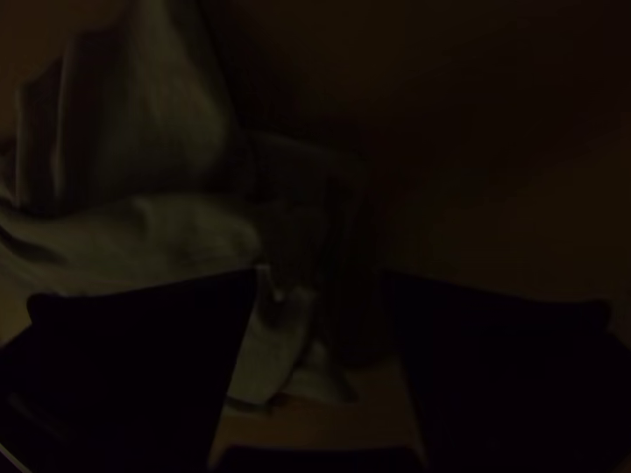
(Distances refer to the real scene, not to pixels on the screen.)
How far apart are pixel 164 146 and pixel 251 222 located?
7.2cm

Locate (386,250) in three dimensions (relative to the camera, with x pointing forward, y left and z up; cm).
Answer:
(15.1, -3.6, -0.7)

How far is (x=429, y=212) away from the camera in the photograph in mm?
142

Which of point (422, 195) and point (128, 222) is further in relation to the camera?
point (422, 195)

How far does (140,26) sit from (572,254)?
0.963 feet

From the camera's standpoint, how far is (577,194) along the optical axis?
133 millimetres

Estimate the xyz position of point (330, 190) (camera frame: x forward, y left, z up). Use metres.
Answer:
(0.132, -0.007, 0.020)

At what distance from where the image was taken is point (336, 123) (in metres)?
0.128

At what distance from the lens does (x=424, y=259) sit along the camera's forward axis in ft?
0.499

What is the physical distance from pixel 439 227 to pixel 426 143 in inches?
1.71

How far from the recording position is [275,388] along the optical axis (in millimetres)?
150

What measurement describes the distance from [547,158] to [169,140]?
200 mm

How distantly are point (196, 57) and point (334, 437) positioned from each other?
0.956 feet

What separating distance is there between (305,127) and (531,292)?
17.5cm

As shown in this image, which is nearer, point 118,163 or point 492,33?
point 492,33

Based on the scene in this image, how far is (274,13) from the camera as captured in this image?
109mm

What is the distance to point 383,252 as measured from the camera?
0.151m

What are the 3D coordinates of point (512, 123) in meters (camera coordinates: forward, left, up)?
(0.122, -0.101, 0.054)

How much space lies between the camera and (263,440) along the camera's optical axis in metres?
0.232

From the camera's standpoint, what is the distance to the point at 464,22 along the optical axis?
0.104 m

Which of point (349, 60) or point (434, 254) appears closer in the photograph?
point (349, 60)
